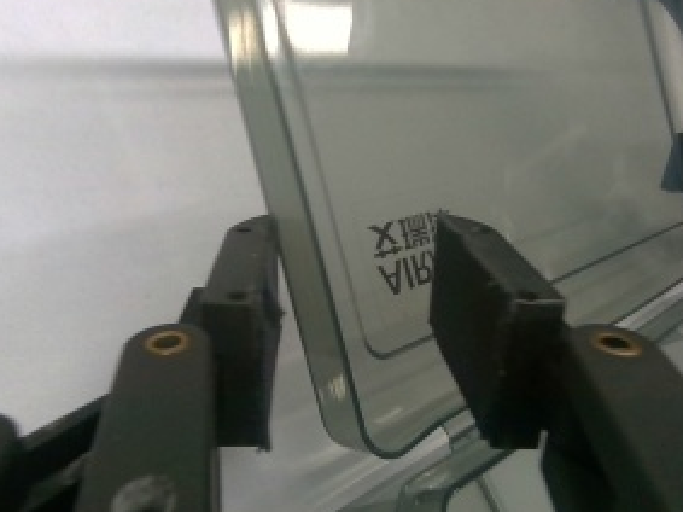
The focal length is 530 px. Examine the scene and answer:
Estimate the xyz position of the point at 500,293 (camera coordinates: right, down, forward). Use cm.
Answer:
(2.4, 0.6, 8.0)

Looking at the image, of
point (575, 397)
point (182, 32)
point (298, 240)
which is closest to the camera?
point (575, 397)

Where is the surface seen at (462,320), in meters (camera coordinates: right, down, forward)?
(0.021, 0.011, 0.094)

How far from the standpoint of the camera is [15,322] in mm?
101

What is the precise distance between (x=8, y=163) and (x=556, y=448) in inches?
4.86

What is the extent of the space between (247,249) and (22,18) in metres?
0.101

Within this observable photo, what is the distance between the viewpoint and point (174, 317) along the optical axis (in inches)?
4.64

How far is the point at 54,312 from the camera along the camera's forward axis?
0.105m

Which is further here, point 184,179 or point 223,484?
point 184,179

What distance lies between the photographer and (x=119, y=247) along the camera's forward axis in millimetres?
119

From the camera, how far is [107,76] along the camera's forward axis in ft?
0.460

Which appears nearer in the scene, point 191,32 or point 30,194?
point 30,194

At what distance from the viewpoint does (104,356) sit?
0.349ft

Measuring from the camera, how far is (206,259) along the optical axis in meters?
0.129

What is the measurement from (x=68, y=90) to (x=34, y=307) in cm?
6.1

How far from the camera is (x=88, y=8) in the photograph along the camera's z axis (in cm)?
14.8

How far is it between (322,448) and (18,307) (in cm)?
7.1

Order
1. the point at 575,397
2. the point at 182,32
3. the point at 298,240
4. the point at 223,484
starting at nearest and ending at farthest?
the point at 575,397 → the point at 223,484 → the point at 298,240 → the point at 182,32

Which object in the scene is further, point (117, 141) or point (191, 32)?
point (191, 32)

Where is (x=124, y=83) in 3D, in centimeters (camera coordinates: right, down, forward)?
(-6.1, -4.8, 14.2)

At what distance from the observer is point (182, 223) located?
0.427ft

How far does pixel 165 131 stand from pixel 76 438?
0.318 feet
